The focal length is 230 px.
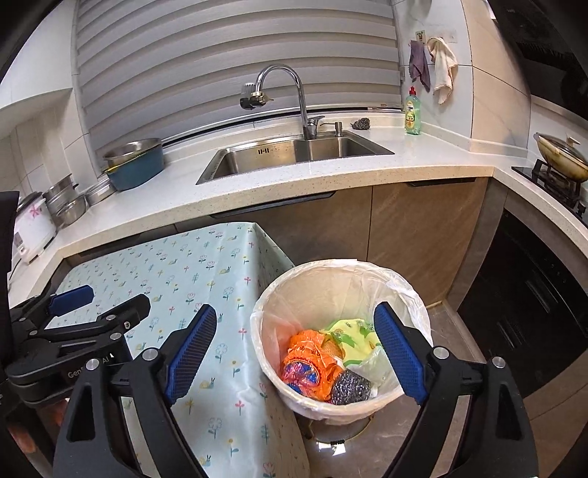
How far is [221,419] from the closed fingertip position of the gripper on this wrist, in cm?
17.5

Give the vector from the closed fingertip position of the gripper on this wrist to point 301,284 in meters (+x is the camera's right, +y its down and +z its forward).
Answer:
(0.008, 0.026, 0.252)

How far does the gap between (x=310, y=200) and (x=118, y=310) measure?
45.8 cm

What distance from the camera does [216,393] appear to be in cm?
20.8

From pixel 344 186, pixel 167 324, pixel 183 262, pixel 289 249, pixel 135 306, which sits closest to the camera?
pixel 135 306

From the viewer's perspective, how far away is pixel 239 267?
1.221 feet

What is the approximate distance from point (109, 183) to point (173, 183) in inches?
17.42

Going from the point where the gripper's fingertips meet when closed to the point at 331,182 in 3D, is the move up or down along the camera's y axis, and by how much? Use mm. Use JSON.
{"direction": "up", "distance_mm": 182}

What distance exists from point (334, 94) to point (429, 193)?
2.233 feet

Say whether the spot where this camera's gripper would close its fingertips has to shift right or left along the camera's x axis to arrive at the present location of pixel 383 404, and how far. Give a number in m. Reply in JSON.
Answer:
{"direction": "right", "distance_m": 0.095}

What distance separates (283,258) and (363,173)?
282 millimetres

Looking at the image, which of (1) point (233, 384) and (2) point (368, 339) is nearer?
(1) point (233, 384)

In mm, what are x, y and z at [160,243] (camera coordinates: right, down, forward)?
(-326, -8, 481)

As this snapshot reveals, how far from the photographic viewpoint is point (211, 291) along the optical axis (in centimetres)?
33.7

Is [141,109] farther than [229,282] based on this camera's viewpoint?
Yes

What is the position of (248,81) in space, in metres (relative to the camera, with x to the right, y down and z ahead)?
(-0.208, -0.728, 0.795)

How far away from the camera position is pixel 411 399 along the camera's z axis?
0.707 meters

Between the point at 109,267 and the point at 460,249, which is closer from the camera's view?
the point at 109,267

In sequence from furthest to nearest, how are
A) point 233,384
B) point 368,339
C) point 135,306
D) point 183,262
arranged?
point 183,262, point 368,339, point 233,384, point 135,306

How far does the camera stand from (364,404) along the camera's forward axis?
0.636 ft

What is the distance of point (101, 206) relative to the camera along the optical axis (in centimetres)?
64.4

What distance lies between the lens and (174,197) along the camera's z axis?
51.5cm

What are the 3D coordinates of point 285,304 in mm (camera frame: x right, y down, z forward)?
(-17, 95, 372)

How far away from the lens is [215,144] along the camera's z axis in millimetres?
899

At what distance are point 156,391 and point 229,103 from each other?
1083 millimetres

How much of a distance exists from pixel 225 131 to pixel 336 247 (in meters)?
0.728

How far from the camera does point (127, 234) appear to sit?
0.479 meters
